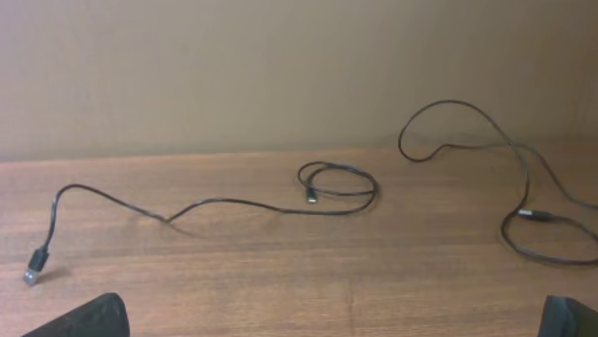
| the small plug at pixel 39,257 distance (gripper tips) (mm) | 394 |
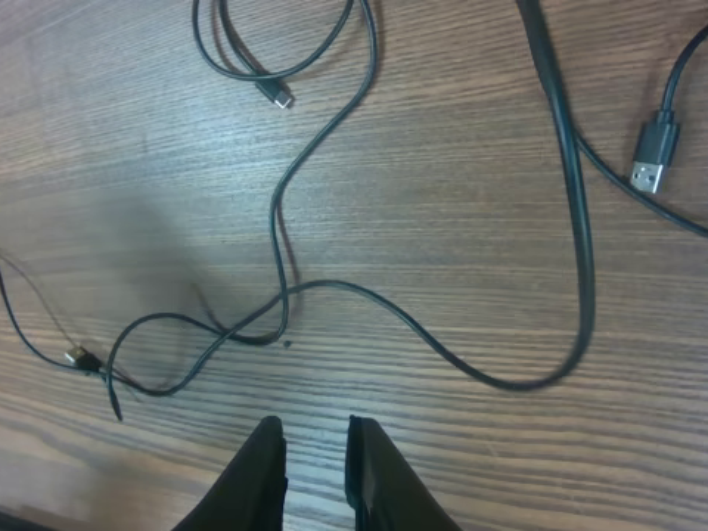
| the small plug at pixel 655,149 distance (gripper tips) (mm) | 201 |
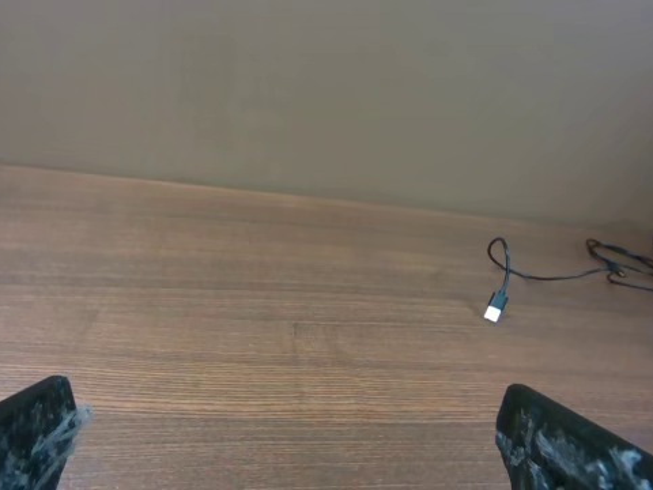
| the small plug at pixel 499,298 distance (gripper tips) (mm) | 416 |
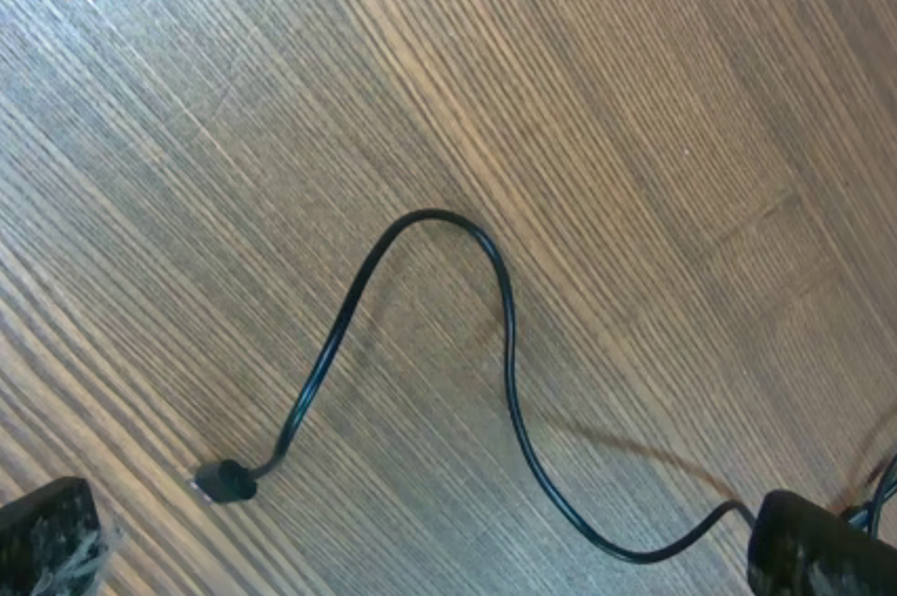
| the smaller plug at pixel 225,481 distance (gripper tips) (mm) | 149 |
